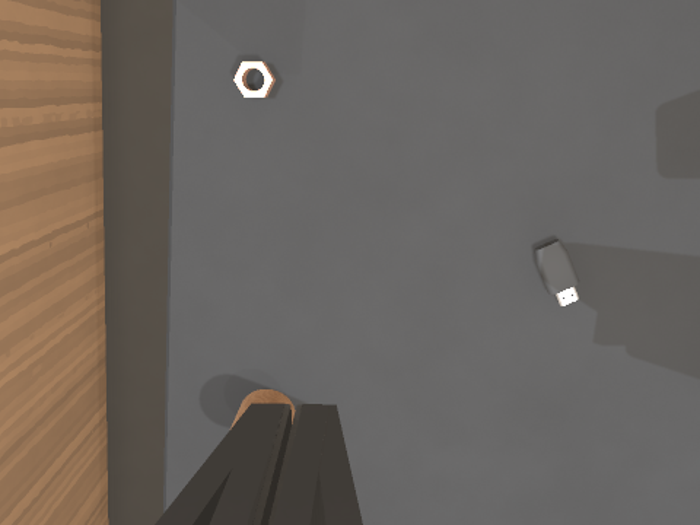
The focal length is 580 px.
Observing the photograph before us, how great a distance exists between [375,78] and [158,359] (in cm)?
91.6

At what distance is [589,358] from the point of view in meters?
0.252

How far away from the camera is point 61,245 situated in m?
0.840

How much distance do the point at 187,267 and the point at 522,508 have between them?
19.5 cm

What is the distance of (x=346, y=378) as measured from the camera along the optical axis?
0.261m

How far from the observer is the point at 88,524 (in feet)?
3.445

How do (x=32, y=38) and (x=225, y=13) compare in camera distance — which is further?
(x=32, y=38)

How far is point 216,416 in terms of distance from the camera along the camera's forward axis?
270mm

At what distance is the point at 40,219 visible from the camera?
77.6 centimetres

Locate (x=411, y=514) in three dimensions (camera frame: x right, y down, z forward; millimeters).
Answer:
(30, 123, 281)

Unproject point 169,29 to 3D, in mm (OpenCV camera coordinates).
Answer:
(-269, -348, 870)

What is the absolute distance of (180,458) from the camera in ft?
0.912

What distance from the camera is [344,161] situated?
0.232 metres

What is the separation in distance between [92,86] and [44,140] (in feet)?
0.492

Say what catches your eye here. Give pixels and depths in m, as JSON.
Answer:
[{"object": "plug", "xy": [557, 271], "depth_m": 0.236}, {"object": "nut", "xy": [242, 79], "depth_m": 0.220}]

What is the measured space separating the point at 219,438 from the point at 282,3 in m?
0.192

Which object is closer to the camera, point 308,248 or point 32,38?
point 308,248
